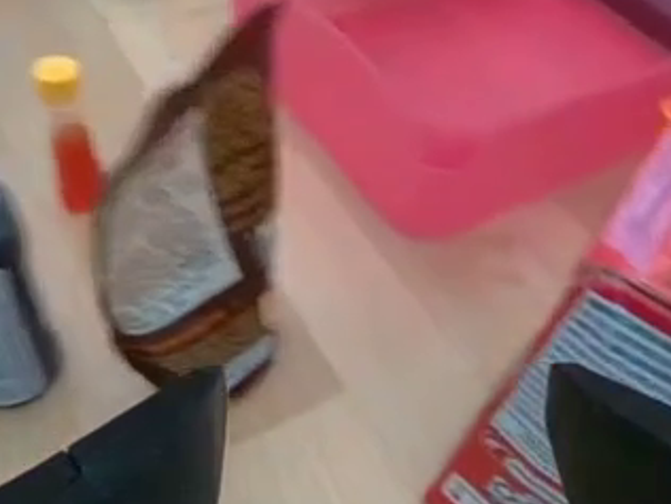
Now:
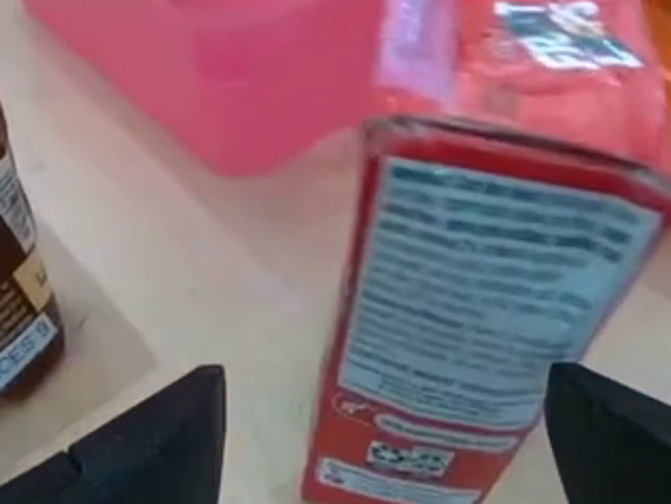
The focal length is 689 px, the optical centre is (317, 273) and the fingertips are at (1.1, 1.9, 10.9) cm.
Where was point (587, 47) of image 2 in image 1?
out of view
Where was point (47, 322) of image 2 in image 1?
[269, 341]
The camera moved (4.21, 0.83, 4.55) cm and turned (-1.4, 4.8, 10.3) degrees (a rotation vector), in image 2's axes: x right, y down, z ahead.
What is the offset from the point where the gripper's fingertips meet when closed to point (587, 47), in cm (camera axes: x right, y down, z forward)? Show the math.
Same point in image 1: out of view, so can't triangulate
Estimated depth ≈ 9.9 cm
Right of the camera = (x - centre x) × depth / focal length = (587 - 317) × 9.9 / 689 = 3.9 cm
Down from the camera = (y - centre y) × depth / focal length = (47 - 273) × 9.9 / 689 = -3.2 cm
Offset = (right, down, depth) - fingertips = (3.9, -3.2, 9.9) - (1.1, 1.9, 10.9) = (2.8, -5.1, -1.0) cm
Between the fingers? no
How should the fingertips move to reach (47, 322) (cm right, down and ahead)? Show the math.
Same point in image 1: (269, 341)
Lens distortion: small
Without the rotation = (269, 341) rotated by (1.4, -4.8, -10.3) degrees = (223, 337)
Parallax in x = 223 - 47 = 176 px
Pixels from centre = 223 - 317 = -94 px
Depth = (focal length × move right - pixels from centre × move ahead) / parallax = (689 × 4.21 - (-94) × 4.55) / 176 = (2900.69 - (-427.7)) / 176 = 3328.39 / 176 = 18.9 cm
Right of the camera = (x - centre x) × depth / focal length = (47 - 317) × 18.9 / 689 = -7.4 cm
Down from the camera = (y - centre y) × depth / focal length = (322 - 273) × 18.9 / 689 = 1.3 cm
Offset = (right, down, depth) - fingertips = (-7.4, 1.3, 18.9) - (1.1, 1.9, 10.9) = (-8.5, -0.6, 8.0) cm
Between the fingers? no
